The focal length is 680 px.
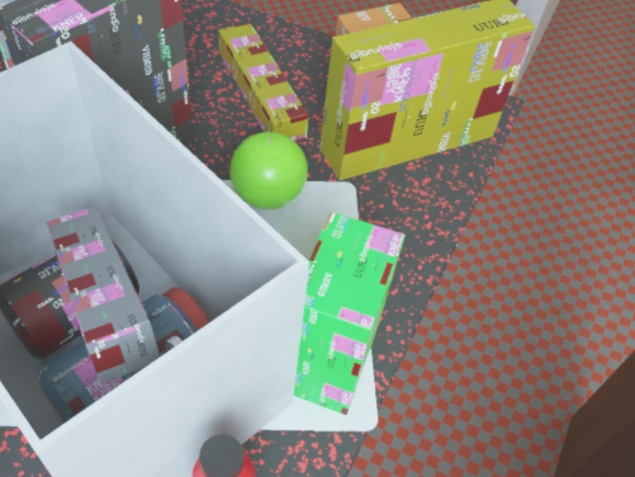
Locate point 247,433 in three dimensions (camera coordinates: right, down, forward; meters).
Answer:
(-0.060, 0.168, 0.585)

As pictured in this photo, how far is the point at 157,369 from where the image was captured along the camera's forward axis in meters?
0.393

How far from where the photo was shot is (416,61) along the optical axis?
2.299 ft

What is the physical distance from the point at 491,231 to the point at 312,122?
91.6 cm

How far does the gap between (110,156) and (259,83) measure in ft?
0.860

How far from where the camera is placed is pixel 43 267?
597mm

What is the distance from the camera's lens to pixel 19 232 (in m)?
0.657

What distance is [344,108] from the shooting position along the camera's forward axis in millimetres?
727

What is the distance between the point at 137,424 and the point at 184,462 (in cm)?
11.7

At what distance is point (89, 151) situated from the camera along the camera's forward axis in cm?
65.7

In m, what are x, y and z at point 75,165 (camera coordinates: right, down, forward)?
(-0.237, -0.072, 0.655)

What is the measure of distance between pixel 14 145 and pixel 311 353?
1.041ft

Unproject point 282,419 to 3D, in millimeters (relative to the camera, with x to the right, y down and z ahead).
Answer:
(-32, 163, 611)

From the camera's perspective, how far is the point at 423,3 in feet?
7.293

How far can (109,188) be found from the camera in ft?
2.265

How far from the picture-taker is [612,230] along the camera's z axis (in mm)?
1692
